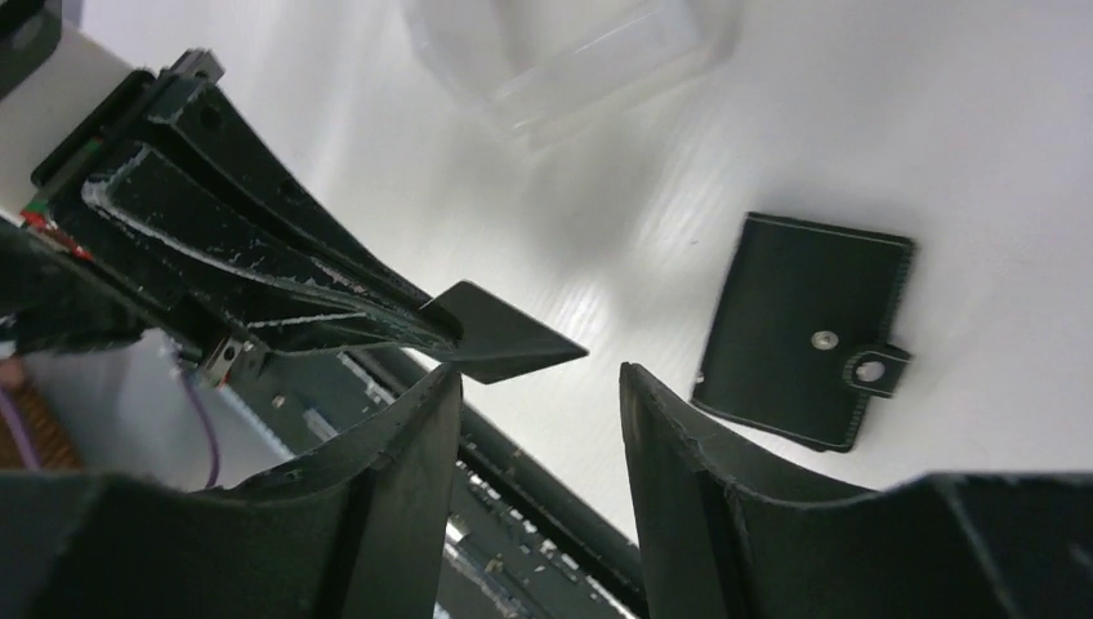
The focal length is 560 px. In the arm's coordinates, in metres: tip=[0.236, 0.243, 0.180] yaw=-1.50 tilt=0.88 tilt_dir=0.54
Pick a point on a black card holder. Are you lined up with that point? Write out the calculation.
Black card holder: pixel (802, 357)
Going straight down, the gripper lands at: (696, 305)
Error right in the image ~ 0.055 m
Error up in the image ~ -0.021 m
Image right, in the arm's axes = (cos(yaw), sin(yaw)) = (cos(-1.50), sin(-1.50)) = (0.071, -0.997)
Image up, in the arm's axes = (-sin(yaw), cos(yaw)) = (0.997, 0.071)
Move = error right * image right + error up * image up = 0.055 * (0.071, -0.997) + (-0.021) * (0.997, 0.071) = (-0.017, -0.056) m
Target = tip + move = (0.236, 0.243) + (-0.017, -0.056) = (0.219, 0.187) m
Distance to move = sqrt((-0.017)**2 + (-0.056)**2) = 0.059 m
Lined up (within 0.02 m)? 0.059 >= 0.02, so no
